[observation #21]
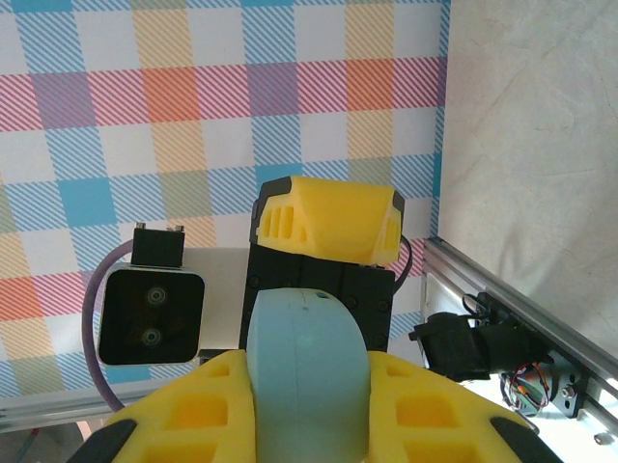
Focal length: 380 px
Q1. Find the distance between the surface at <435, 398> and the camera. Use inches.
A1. 2.8 in

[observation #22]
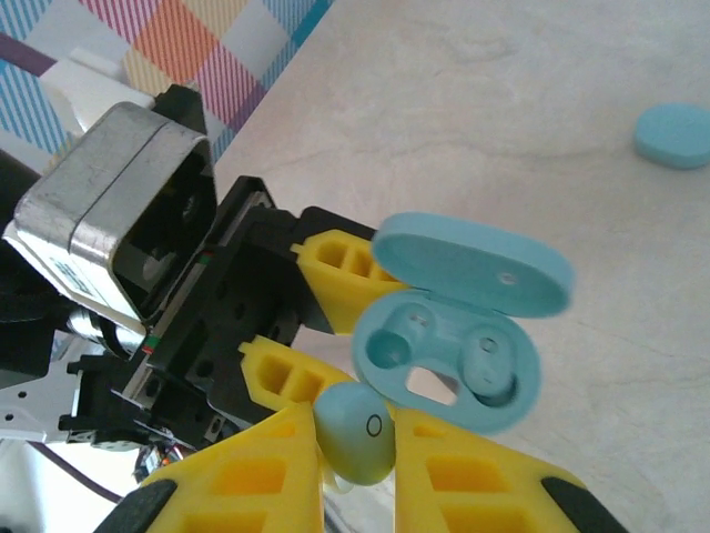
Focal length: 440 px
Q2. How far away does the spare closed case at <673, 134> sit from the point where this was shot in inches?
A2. 12.9 in

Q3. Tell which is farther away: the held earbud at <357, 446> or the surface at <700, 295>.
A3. the surface at <700, 295>

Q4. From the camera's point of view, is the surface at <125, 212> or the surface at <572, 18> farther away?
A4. the surface at <572, 18>

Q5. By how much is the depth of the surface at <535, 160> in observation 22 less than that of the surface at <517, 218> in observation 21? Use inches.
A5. 3.7 in

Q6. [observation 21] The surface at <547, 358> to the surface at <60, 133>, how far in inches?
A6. 31.5 in

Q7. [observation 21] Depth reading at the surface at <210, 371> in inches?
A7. 3.2 in

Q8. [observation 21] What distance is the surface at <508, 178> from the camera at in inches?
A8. 20.0 in

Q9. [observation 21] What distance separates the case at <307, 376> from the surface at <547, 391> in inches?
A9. 19.6 in

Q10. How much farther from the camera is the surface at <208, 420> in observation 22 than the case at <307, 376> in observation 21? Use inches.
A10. 3.1 in

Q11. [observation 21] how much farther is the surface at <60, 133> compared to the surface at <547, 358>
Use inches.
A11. 7.4 in

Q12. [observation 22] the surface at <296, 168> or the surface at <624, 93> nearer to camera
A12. the surface at <624, 93>

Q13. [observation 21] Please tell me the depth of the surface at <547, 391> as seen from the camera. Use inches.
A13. 17.7 in

